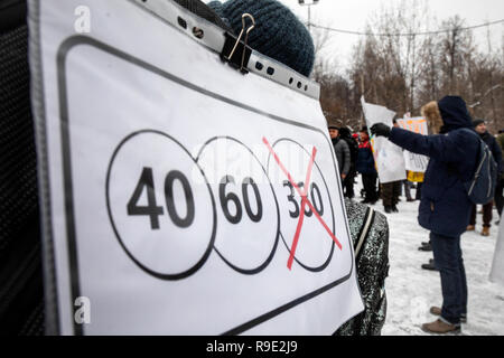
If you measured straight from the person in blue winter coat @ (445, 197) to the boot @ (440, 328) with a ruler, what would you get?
1.00 metres
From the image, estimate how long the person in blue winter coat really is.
1.74 metres
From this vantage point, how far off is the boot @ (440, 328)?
2.95 metres
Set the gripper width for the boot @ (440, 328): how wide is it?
0.10 metres
